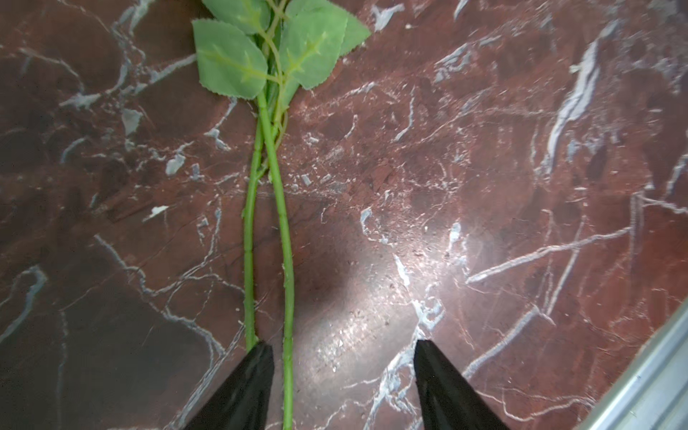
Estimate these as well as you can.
[INFO] the green stem located at (x=263, y=114) side-to-side offset relative to the gripper: Left: 0.044 m.
[INFO] Wrist camera up/down from the gripper's centerline toward the green stem located at (x=263, y=114): Up.
[INFO] the green stem located at (x=263, y=114) forward offset from the gripper tips along the gripper's axis: 0.080 m.
